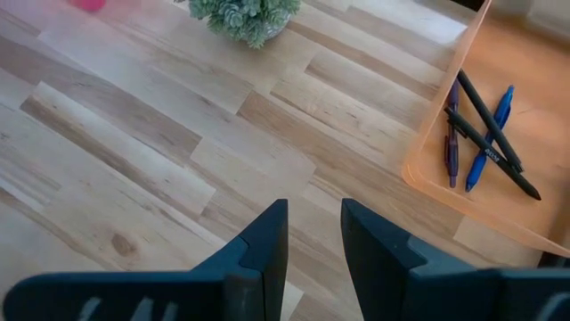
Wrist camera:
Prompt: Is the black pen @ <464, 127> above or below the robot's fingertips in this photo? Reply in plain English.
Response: In the photo, the black pen @ <464, 127> is above the robot's fingertips.

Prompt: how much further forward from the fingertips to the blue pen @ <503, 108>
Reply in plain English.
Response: 24.1 cm in the pointing direction.

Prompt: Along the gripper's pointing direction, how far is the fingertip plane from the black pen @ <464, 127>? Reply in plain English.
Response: Estimated 21.3 cm.

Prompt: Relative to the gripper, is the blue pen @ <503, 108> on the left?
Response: No.

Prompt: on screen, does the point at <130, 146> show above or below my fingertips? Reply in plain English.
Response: In the shot, the point at <130, 146> is above the fingertips.

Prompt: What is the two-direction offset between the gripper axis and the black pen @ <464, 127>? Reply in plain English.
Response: Move the gripper 17.9 cm to the right and 2.1 cm down.

